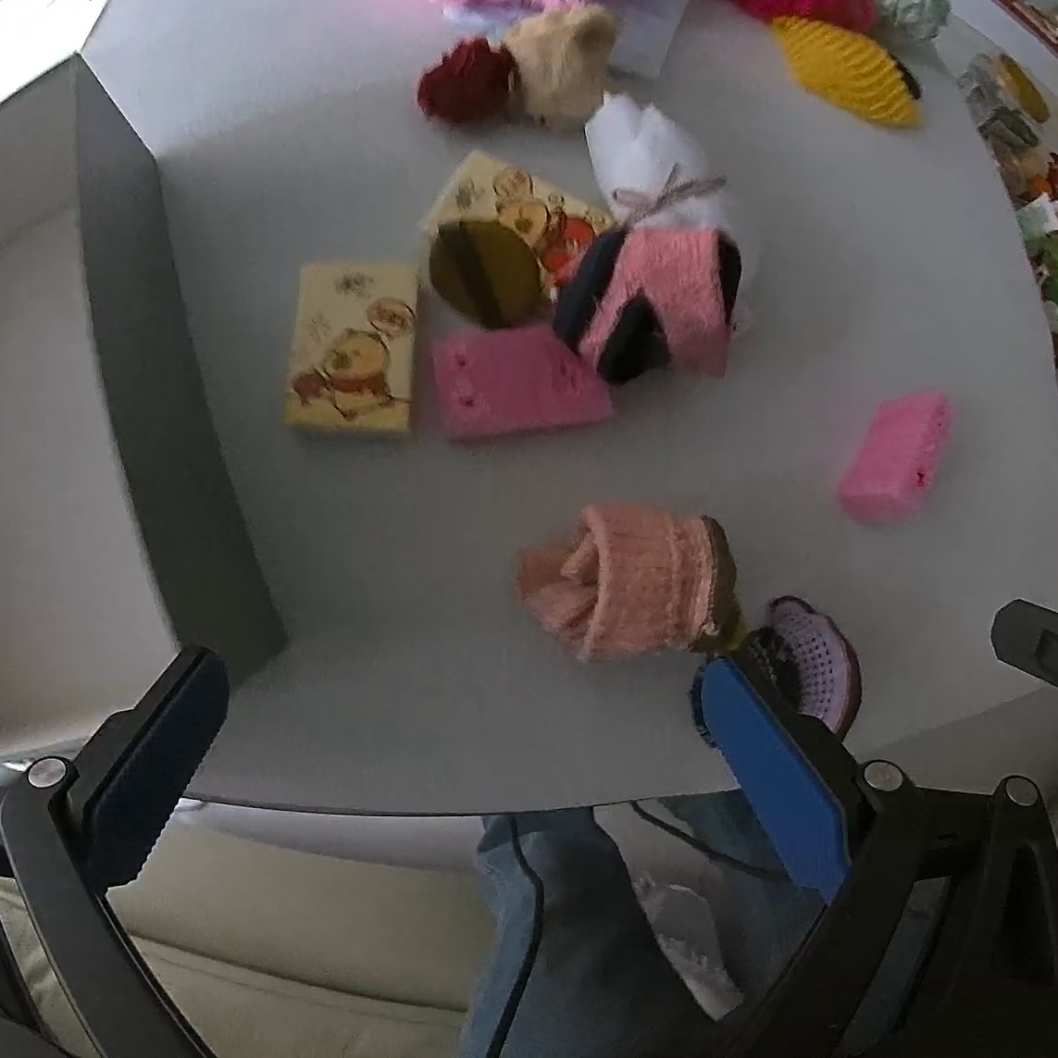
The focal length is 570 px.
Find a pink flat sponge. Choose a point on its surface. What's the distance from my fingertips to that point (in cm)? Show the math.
Where the fingertips would meet: at (461, 636), depth: about 13.1 cm
Pink flat sponge: at (516, 382), depth: about 26.5 cm
Forward = object depth - fingertip depth = 26.5 - 13.1 = 13.4 cm
Right of the fingertips: about 2.5 cm
Down from the fingertips: about -8.4 cm
Distance = sqrt(forward^2 + right^2 + down^2) = sqrt(13.4^2 + 2.5^2 + (-8.4)^2) = 16.0 cm
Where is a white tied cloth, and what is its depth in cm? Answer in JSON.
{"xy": [659, 174], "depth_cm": 23.0}
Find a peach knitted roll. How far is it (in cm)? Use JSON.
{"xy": [628, 585], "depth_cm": 21.8}
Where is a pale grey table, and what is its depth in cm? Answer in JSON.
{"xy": [363, 642], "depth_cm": 26.9}
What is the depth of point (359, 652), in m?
0.269
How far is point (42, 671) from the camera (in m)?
0.261
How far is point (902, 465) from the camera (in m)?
0.226
